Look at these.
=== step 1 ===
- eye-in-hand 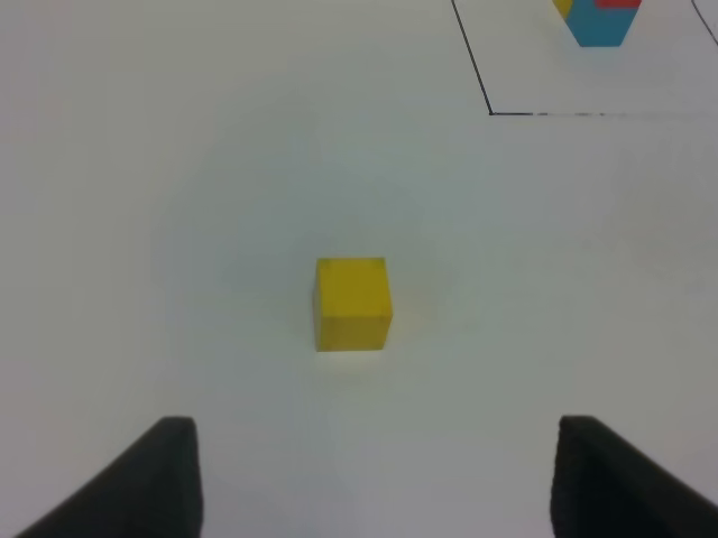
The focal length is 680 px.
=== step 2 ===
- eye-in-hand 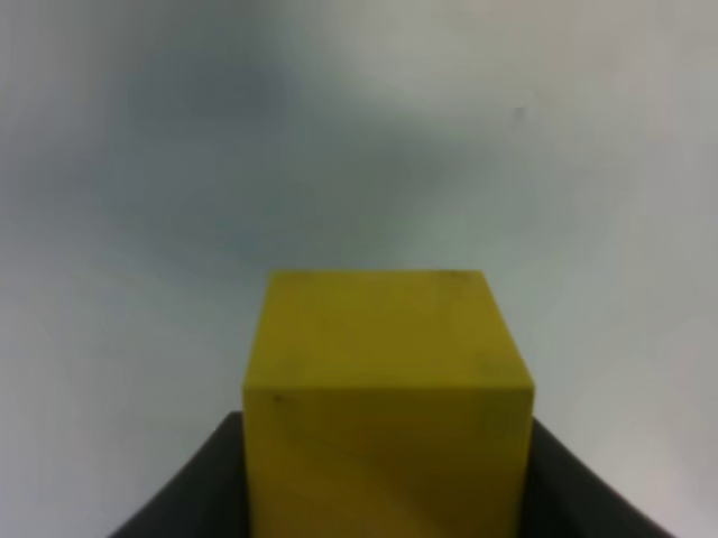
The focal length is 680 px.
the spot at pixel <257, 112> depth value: 175 millimetres
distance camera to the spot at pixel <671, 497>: 236 millimetres
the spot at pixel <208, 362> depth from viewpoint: 203 millimetres
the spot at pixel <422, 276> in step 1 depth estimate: 434 millimetres
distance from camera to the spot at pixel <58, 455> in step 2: 212 millimetres
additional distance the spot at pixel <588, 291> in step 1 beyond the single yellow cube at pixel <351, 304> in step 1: 75 millimetres
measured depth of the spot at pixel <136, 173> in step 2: 179 millimetres
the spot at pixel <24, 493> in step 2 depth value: 216 millimetres
